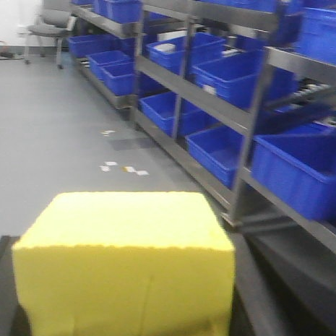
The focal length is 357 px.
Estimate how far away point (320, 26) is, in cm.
121.8
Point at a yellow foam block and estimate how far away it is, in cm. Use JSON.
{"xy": [122, 246], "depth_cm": 7.9}
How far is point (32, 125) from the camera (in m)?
2.69
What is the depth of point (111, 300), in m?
0.08
